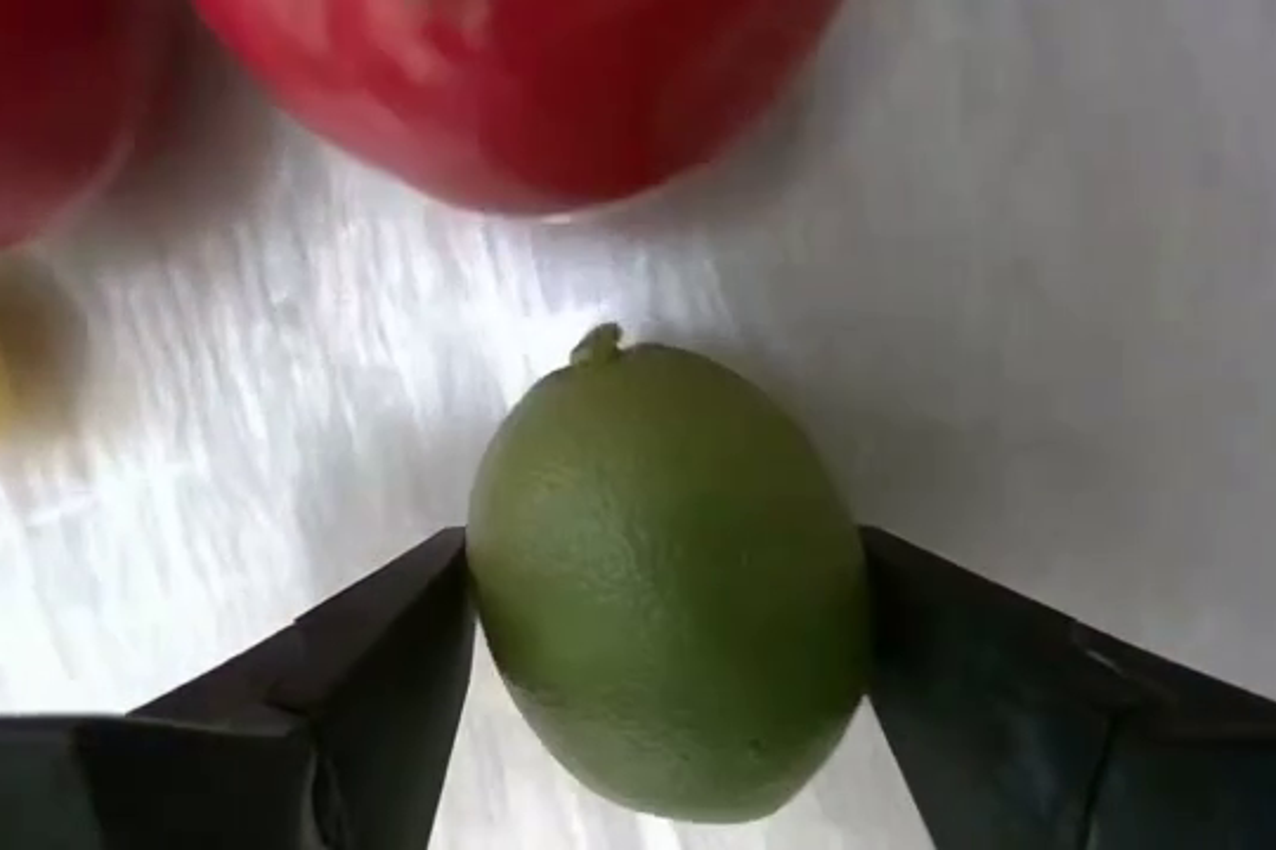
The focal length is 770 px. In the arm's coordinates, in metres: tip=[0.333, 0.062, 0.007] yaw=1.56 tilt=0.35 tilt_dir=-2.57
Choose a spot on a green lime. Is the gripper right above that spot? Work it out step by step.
Green lime: at (667, 579)
Spot straight below the gripper: (657, 565)
Gap right in the picture ≈ 0.005 m
Gap up in the picture ≈ 0.006 m
Picture right, in the arm's axes = (cos(yaw), sin(yaw)) = (cos(1.56), sin(1.56)) = (0.011, 1.000)
Picture up, in the arm's axes = (-sin(yaw), cos(yaw)) = (-1.000, 0.011)
Move = gap right · picture right + gap up · picture up = 0.005 · (0.011, 1.000) + 0.006 · (-1.000, 0.011) = (-0.006, 0.005) m
New position = tip + move = (0.333, 0.062) + (-0.006, 0.005) = (0.327, 0.067) m
Distance to move = √((-0.006)² + 0.005²) = 0.008 m
Lined up (within 0.02 m)? 0.008 < 0.02, so yes
